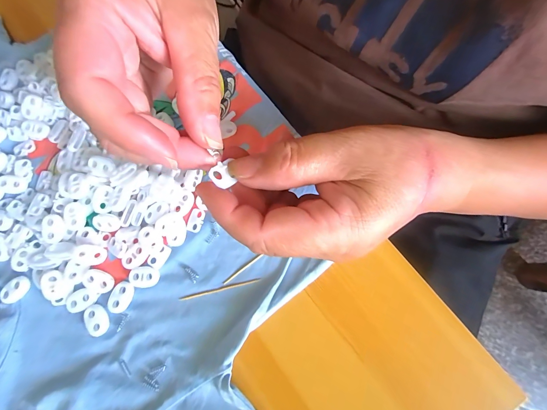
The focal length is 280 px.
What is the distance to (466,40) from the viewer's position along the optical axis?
0.137 metres

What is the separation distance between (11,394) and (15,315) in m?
0.053

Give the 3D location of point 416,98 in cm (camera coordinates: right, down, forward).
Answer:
(9.8, -7.4, 19.0)

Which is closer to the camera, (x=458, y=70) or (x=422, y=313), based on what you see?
(x=458, y=70)

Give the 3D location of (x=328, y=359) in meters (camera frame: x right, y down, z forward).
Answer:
(0.039, 0.108, 0.192)

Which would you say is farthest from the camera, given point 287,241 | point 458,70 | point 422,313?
point 422,313

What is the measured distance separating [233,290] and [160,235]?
2.74 inches

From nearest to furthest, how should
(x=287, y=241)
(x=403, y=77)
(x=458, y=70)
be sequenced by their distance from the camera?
(x=287, y=241) < (x=458, y=70) < (x=403, y=77)

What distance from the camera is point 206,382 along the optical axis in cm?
18.8

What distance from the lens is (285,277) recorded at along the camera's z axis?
20.3 cm

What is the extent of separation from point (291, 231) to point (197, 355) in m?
0.139

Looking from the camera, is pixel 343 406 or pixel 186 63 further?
pixel 343 406

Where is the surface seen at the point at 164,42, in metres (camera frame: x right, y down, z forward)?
(-0.049, -0.073, 0.123)

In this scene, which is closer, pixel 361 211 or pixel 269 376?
pixel 361 211

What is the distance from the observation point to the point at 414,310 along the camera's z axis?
0.650 feet

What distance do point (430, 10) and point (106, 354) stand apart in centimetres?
29.8

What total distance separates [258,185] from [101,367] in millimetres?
183

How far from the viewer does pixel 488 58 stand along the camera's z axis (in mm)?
140

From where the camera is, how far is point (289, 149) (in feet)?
0.415

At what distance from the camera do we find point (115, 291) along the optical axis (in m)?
0.206

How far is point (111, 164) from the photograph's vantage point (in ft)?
0.699

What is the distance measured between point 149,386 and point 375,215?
19.4cm

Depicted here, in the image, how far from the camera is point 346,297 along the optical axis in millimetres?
202
